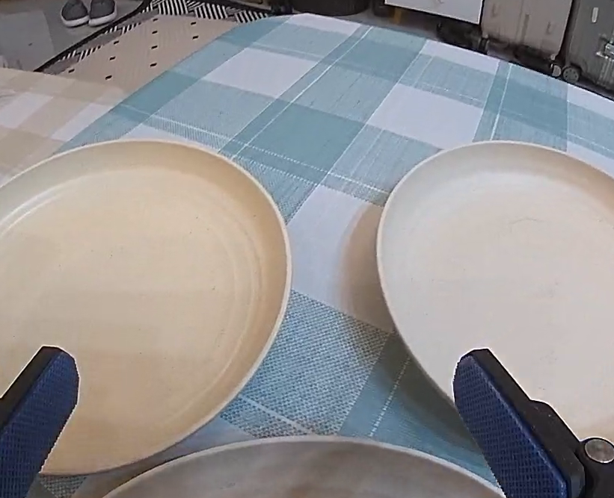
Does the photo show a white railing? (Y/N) N
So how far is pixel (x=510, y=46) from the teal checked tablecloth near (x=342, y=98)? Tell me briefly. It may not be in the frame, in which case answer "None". roughly 1529 mm
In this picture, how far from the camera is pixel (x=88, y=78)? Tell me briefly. The depth is 1470 mm.
